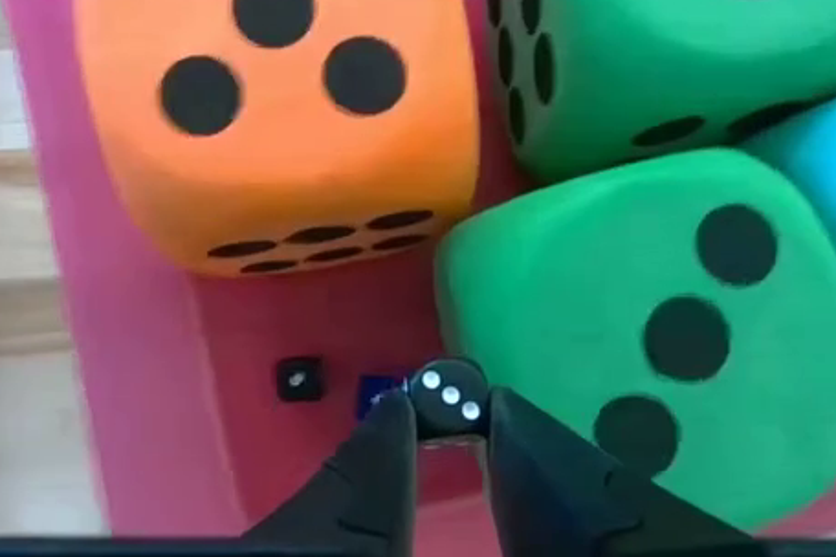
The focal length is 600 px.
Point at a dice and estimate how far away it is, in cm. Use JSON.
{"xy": [281, 81], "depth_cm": 11.5}
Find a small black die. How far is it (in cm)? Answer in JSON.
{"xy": [297, 369], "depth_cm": 18.8}
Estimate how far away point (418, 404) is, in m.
0.104
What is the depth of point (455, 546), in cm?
19.3
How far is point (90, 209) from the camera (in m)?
0.196
